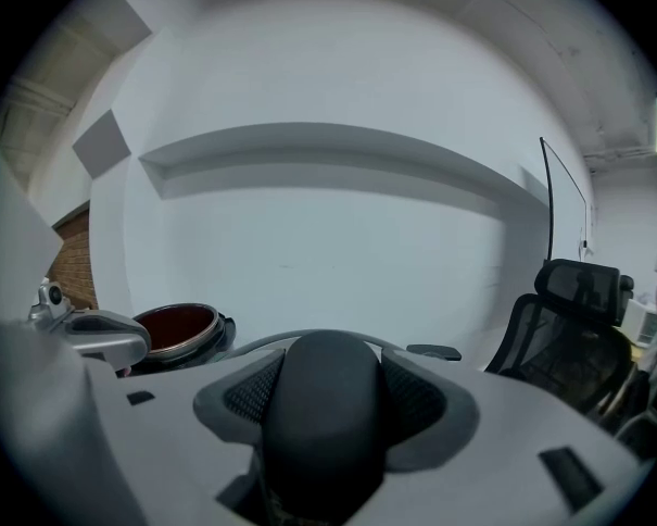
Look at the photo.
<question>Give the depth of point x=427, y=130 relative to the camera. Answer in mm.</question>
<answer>382 mm.</answer>
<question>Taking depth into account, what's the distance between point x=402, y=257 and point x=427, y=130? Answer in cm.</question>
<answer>Best guess: 44.7 cm.</answer>
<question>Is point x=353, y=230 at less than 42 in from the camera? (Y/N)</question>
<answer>Y</answer>
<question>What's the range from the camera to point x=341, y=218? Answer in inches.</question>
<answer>22.4 in or so.</answer>
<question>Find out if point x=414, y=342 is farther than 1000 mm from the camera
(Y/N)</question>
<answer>N</answer>
